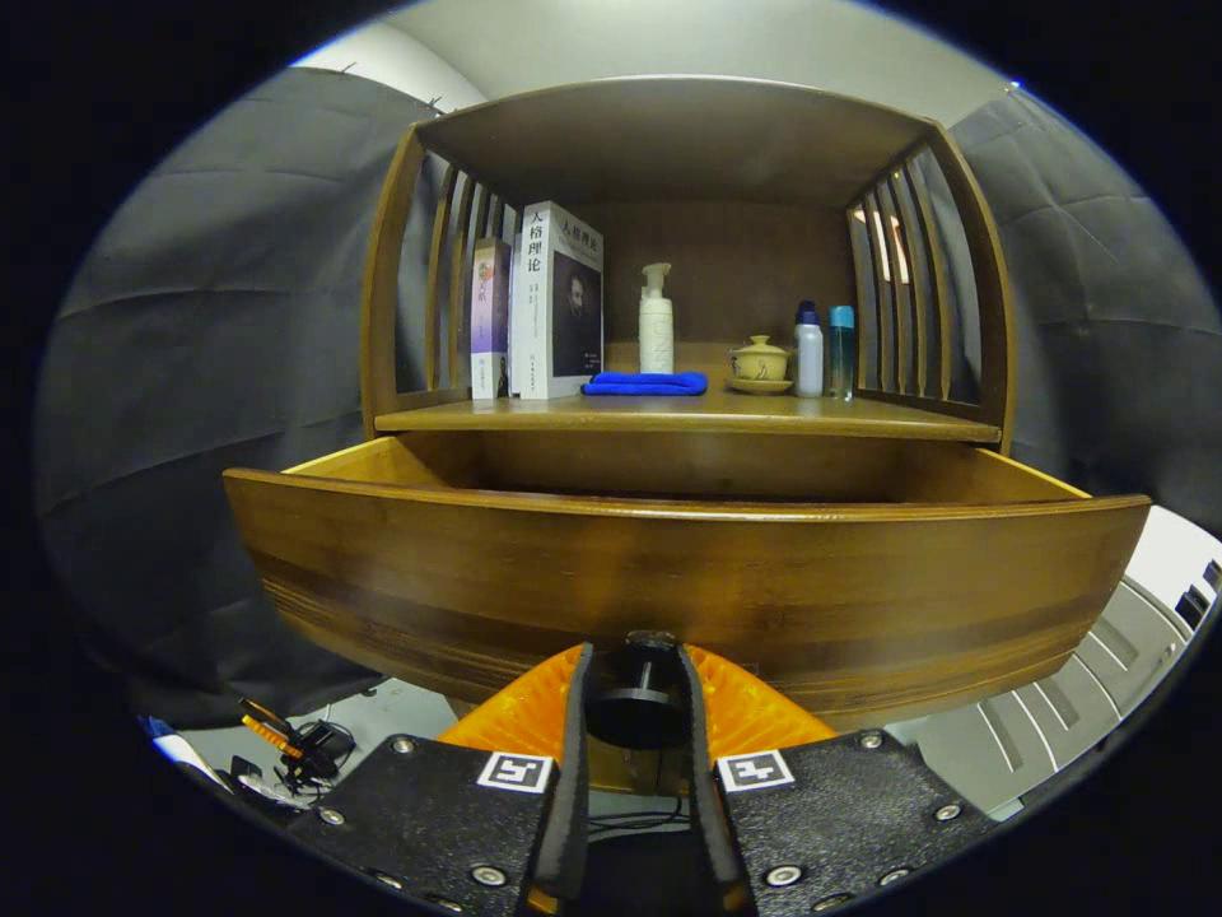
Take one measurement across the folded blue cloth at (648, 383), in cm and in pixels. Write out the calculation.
True size ≈ 14.0 cm
Edges: (587, 383), (707, 383)
Apparent size = 707 - 587 = 120 px
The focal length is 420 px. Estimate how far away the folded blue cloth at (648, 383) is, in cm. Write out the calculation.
Depth = focal length × true size / apparent size = 420 × 14.0 / 120 = 49.0 cm
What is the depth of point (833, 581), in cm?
13.1
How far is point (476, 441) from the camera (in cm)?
44.1
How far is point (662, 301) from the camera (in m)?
0.490
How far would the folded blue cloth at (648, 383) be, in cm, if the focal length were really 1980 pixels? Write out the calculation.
Depth = focal length × true size / apparent size = 1980 × 14.0 / 120 = 231.0 cm
